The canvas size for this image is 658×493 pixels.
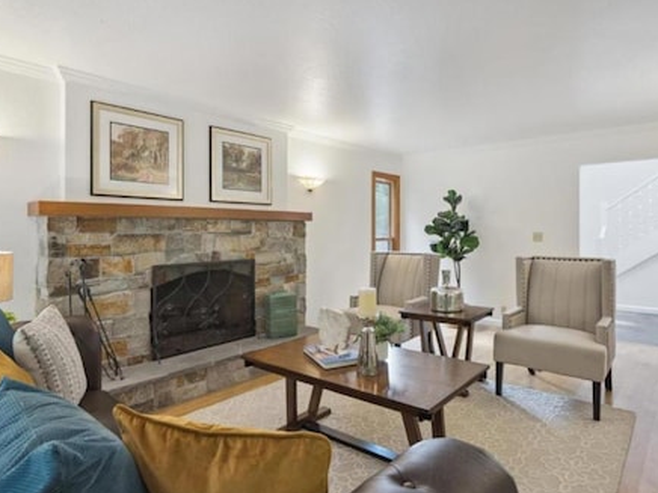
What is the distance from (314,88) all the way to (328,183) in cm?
193

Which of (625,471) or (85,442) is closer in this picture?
(85,442)

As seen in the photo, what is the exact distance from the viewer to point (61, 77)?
10.7 feet

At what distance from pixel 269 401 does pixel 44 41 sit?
262cm

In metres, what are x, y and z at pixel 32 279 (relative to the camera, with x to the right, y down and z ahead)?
(-2.01, 0.24, 3.26)

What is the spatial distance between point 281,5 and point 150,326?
2487 mm

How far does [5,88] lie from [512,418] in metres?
3.91

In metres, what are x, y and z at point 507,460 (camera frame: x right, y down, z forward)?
(0.95, 1.13, 2.20)

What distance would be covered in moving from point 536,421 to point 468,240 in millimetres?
2990

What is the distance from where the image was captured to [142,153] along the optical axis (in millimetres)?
3644

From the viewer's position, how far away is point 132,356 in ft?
11.3

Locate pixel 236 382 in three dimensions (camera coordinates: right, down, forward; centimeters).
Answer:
(-73, 109, 359)

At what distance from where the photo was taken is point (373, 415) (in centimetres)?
284

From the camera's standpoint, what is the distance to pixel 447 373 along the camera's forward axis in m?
2.14

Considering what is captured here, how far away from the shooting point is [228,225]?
4038 millimetres

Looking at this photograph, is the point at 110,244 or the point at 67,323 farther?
the point at 110,244

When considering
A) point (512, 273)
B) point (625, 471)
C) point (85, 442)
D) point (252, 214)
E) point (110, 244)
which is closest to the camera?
point (85, 442)

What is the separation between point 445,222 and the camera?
18.0 ft

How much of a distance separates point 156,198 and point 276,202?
1.23 metres

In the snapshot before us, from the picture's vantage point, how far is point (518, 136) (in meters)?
4.92

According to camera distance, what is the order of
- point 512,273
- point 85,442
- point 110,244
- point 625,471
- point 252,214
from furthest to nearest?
point 512,273
point 252,214
point 110,244
point 625,471
point 85,442

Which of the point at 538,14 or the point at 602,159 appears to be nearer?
the point at 538,14

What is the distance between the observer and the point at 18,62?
313 cm
